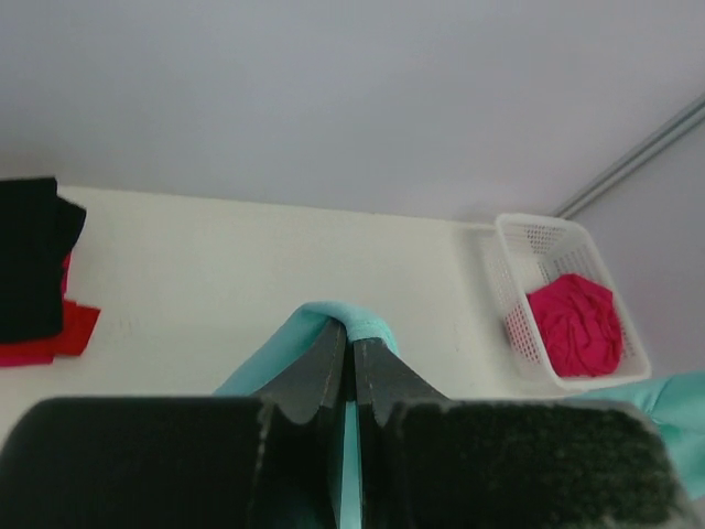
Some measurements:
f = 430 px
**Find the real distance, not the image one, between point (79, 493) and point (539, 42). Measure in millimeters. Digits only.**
684

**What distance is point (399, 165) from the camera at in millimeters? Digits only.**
751

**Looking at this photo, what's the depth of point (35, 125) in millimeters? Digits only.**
550

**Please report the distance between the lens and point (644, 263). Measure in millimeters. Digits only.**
826

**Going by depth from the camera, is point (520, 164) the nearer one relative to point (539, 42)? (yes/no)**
No.

